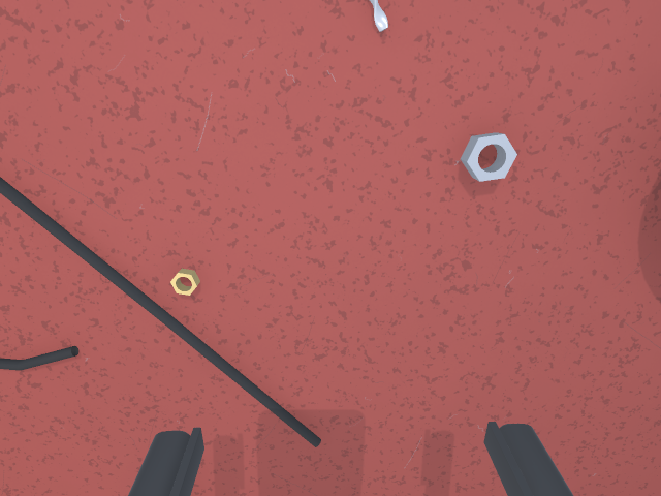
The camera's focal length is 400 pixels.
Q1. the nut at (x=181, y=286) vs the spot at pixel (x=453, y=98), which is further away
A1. the nut at (x=181, y=286)

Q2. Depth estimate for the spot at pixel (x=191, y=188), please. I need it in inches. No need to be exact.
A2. 6 inches

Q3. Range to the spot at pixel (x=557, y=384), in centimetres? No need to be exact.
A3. 19 centimetres

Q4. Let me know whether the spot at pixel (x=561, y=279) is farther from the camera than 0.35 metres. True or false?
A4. false

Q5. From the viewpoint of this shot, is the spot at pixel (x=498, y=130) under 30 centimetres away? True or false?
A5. true

